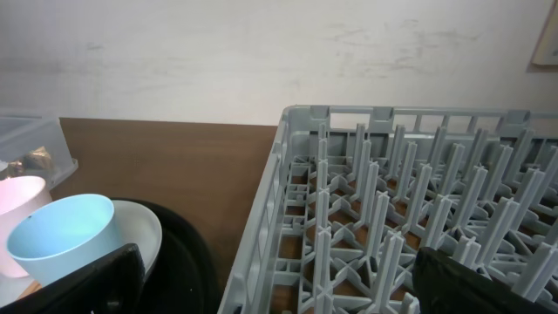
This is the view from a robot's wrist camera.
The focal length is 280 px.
Is the blue cup at (x=66, y=235) located right or left of the gripper in the camera view? Answer: left
So in this frame, is the gripper off to the right or the left of the pink cup at (x=23, y=190)? Answer: right
Is the gripper's fingertip position past the pink cup at (x=23, y=190) after moving 10 centimetres forward? Answer: no
